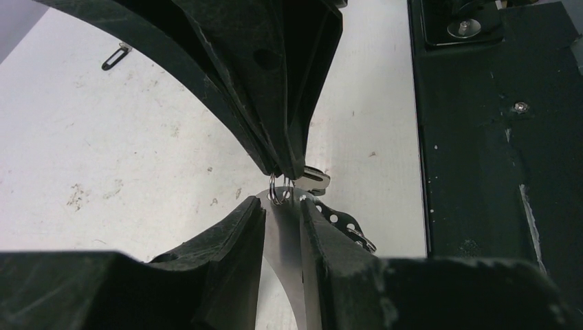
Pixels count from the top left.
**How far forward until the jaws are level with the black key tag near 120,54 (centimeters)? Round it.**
34 centimeters.

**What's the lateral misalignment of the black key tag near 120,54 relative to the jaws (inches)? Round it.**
Left 10 inches.

